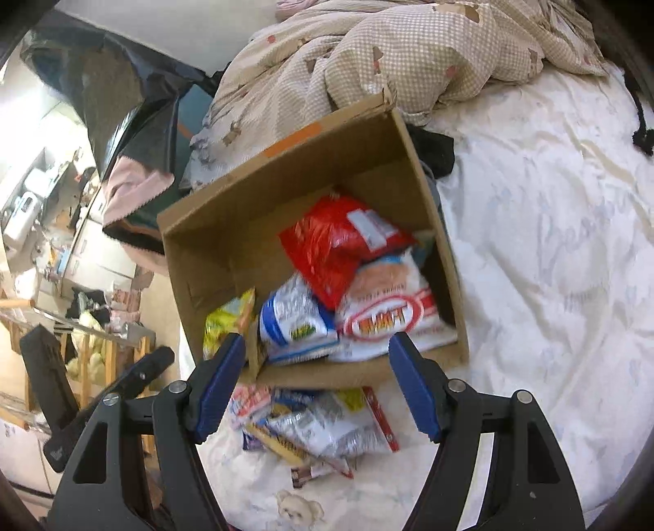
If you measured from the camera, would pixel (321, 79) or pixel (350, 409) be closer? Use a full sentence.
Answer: Between pixel (321, 79) and pixel (350, 409), the one closer to the camera is pixel (350, 409).
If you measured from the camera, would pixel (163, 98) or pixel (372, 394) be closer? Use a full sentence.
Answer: Between pixel (163, 98) and pixel (372, 394), the one closer to the camera is pixel (372, 394).
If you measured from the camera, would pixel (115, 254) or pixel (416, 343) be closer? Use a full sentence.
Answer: Between pixel (115, 254) and pixel (416, 343), the one closer to the camera is pixel (416, 343).
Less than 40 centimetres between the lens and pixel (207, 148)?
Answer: No.
